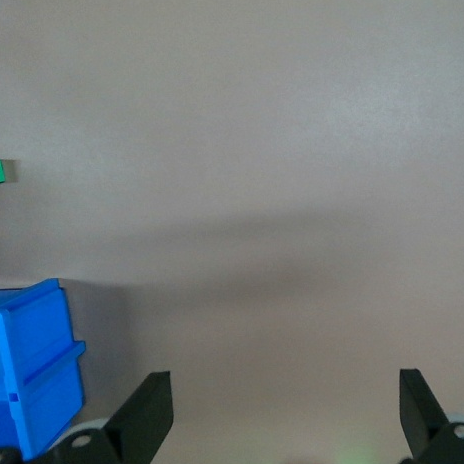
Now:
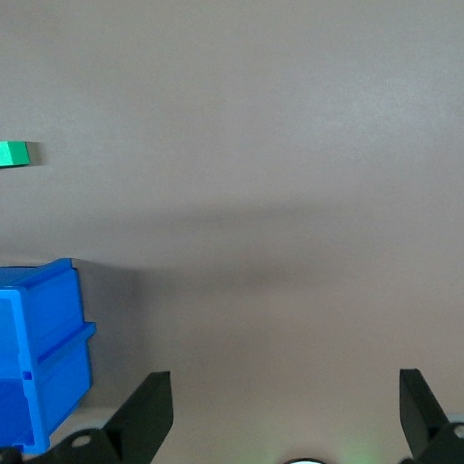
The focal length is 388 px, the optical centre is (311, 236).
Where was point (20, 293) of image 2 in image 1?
[3, 315]
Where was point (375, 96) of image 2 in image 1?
[348, 103]
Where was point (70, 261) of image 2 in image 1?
[57, 281]
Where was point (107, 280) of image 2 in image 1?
[94, 298]
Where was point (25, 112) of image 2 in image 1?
[6, 137]
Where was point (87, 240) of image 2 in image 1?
[73, 260]
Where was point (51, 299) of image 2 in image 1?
[37, 320]
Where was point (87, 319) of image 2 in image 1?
[77, 338]
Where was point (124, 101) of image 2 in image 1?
[102, 121]
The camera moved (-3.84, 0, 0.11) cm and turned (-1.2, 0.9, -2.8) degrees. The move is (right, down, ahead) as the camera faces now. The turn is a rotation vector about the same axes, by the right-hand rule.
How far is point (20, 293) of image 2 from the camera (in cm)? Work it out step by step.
Same point in image 1: (3, 315)
Lens distortion: small
Corrected for the turn = (3, 315) rotated by (1.2, -0.9, 2.8) degrees = (-9, 292)
Shift in x = -9 - 20 = -29 px
Pixels from centre = -9 - 311 = -320 px
Depth = (focal length * move right - pixels from centre * move ahead) / shift = (388 * (-3.84) - (-320) * 0.11) / (-29) = (-1489.92 - (-35.2)) / (-29) = -1454.72 / (-29) = 50.2 cm
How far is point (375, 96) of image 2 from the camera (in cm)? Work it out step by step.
Same point in image 1: (348, 103)
Lens distortion: small
Corrected for the turn = (348, 103) rotated by (1.2, -0.9, 2.8) degrees = (349, 96)
Shift in x = 349 - 375 = -26 px
Pixels from centre = 349 - 311 = 38 px
Depth = (focal length * move right - pixels from centre * move ahead) / shift = (388 * (-3.84) - 38 * 0.11) / (-26) = (-1489.92 - 4.18) / (-26) = -1494.1 / (-26) = 57.5 cm
